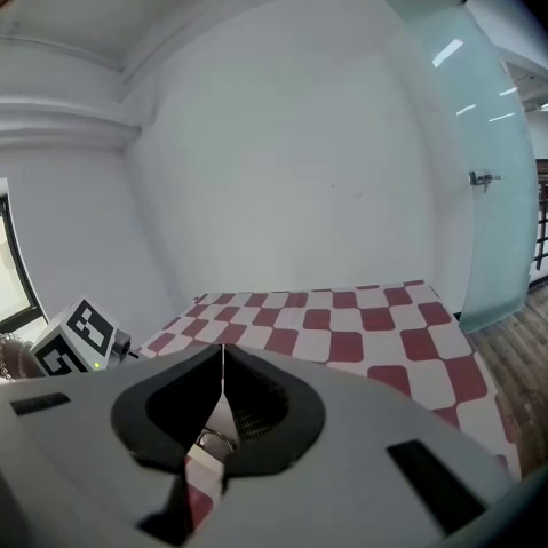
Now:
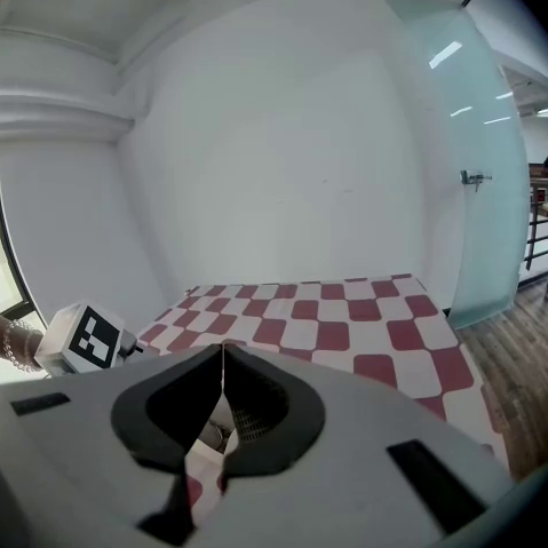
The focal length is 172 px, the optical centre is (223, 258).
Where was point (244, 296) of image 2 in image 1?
[253, 305]
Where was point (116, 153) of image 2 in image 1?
[123, 161]
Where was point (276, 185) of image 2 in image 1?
[283, 191]
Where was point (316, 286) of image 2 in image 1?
[327, 294]
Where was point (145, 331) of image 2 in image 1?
[153, 340]
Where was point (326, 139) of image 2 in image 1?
[333, 143]
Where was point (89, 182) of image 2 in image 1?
[97, 189]
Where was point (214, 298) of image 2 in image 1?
[223, 306]
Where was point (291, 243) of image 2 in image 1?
[299, 249]
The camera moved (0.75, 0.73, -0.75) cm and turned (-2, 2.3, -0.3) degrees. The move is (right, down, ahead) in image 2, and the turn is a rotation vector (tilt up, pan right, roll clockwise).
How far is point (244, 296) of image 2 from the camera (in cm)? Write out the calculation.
In image 1: (253, 305)
Lens distortion: small
With the camera's turn undone = (253, 305) rotated by (2, -2.3, 0.3) degrees = (245, 298)
Shift in y = 298 − 296 = 2 px, too small to triangulate
Depth ≈ 56.0 cm
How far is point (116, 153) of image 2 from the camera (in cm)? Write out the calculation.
In image 1: (123, 161)
Lens distortion: too large to triangulate
Depth ≈ 134.5 cm
